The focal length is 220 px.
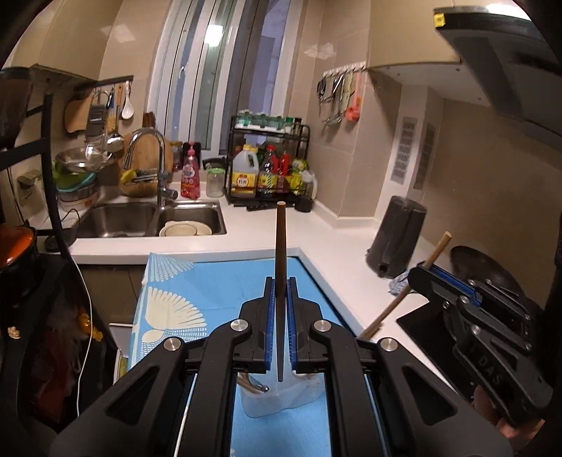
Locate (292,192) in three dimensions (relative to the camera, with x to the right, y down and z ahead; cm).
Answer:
(5.7, -19.4, 112.1)

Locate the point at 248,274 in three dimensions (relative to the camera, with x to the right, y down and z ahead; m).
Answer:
(-0.098, 0.132, 0.626)

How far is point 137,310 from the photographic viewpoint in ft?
1.32

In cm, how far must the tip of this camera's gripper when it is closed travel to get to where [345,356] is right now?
7.4

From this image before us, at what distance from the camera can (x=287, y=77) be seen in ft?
3.35

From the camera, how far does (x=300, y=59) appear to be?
3.104 ft

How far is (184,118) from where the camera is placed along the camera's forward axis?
98.9cm

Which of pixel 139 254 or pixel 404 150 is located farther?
pixel 404 150

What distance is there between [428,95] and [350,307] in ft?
2.83

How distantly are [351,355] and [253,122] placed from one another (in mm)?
1028

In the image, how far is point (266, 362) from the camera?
6.3 cm

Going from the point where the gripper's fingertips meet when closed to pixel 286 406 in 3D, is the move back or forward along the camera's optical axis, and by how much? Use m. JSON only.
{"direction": "forward", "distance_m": 0.155}

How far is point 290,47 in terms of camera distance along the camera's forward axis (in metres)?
0.93

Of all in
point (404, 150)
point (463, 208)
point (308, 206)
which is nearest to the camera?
point (463, 208)

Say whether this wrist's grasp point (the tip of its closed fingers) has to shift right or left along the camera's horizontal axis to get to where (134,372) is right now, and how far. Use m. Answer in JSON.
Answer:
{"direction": "left", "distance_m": 0.048}

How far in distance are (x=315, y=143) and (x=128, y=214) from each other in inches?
39.39

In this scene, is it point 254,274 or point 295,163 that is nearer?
point 254,274

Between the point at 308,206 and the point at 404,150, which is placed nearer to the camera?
the point at 404,150

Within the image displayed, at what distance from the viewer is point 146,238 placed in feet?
2.06

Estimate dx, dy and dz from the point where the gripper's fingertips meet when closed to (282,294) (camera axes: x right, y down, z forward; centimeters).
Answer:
(0.1, 0.0, -2.0)

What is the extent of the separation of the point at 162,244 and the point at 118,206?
0.49m

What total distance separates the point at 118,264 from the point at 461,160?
4.344 ft

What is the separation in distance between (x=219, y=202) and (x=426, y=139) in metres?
1.00

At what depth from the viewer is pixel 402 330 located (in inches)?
16.70

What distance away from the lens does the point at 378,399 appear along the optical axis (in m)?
0.05

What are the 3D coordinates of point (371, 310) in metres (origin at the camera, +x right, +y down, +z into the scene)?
(0.227, 0.206, 0.488)

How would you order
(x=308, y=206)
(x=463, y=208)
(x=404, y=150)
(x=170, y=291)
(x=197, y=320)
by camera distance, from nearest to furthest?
(x=197, y=320) → (x=170, y=291) → (x=463, y=208) → (x=404, y=150) → (x=308, y=206)
